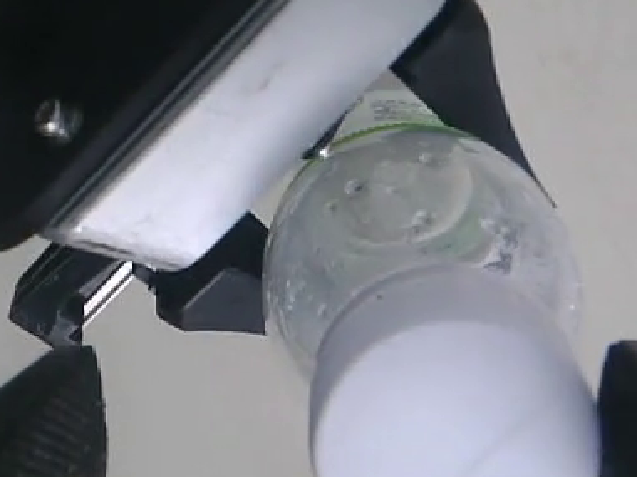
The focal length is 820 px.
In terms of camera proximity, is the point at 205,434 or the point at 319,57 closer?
the point at 319,57

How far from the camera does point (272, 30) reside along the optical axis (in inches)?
4.32

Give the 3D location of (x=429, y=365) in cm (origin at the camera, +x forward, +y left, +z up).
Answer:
(11.1, -1.5, -1.7)

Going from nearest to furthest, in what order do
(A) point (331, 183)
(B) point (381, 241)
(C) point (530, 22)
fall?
(B) point (381, 241) → (A) point (331, 183) → (C) point (530, 22)

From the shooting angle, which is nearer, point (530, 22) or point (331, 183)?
point (331, 183)

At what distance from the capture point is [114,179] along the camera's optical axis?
114 millimetres

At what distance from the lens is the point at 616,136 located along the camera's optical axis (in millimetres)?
334

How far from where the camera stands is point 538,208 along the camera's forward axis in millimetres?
165

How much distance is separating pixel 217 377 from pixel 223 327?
0.14 metres

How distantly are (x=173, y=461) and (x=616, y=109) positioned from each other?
0.754 ft

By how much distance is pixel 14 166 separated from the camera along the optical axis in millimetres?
119

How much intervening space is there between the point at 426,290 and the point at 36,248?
25.9 centimetres

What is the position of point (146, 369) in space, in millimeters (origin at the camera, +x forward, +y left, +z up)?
(344, 70, -53)

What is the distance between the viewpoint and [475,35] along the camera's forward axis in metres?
0.19

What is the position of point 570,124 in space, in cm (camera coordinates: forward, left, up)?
(33.4, -10.4, 4.7)

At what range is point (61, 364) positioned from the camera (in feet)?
0.36

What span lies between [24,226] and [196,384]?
235mm

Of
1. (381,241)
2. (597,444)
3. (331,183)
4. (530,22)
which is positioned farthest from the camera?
(530,22)

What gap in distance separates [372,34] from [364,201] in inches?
1.78

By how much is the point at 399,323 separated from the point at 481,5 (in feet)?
0.83

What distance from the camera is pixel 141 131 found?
0.11 m

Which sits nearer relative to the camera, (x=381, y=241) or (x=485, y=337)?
(x=485, y=337)

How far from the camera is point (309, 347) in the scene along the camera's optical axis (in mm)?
151
